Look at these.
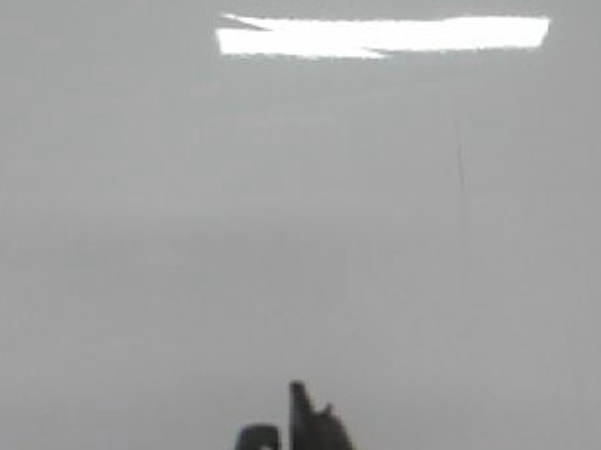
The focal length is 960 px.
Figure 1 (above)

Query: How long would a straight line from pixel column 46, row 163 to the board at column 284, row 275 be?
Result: 0.095 m
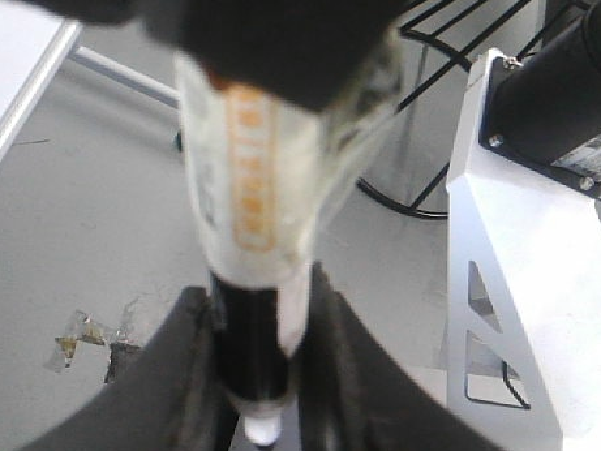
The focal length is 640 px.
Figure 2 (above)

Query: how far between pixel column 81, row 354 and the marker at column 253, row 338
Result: 0.971 m
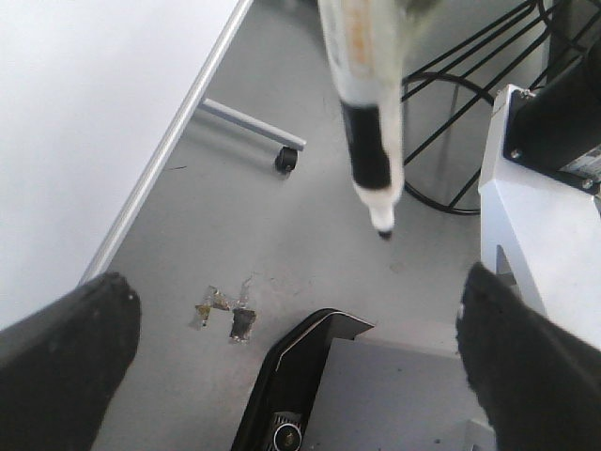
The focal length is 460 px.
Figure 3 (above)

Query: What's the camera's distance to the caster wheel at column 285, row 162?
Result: 1.160 m
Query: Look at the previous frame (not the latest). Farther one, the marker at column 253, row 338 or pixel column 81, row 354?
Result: Pixel column 81, row 354
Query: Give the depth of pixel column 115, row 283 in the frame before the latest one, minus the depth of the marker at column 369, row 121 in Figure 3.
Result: 0.935 m
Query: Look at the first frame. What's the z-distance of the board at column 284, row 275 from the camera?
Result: 0.349 m
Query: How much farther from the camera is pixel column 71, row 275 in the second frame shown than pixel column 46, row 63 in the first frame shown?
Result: 0.690 m
